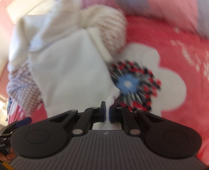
Operator: Can you estimate how far the point at <54, 83> is from the white garment located at <73, 73> (cm)?
Robot: 4.9
Operator: Along the viewing direction, how far away is the point at <39, 100> (cm)?
Robot: 22.2
Operator: How far is the white garment located at <73, 73> from where the picture was taken (cm)?
Robot: 19.2
Operator: From the viewpoint of this shot, is the point at <93, 87> under 40 cm away?
Robot: yep
Operator: How far away from the viewer does the point at <75, 101> sit (cm)?
Robot: 17.1
Operator: Looking at this photo, what's the depth of the point at <54, 83> (cm)?
Robot: 18.8
Operator: Quick one: depth of the point at <95, 7> (cm)?
Robot: 22.8
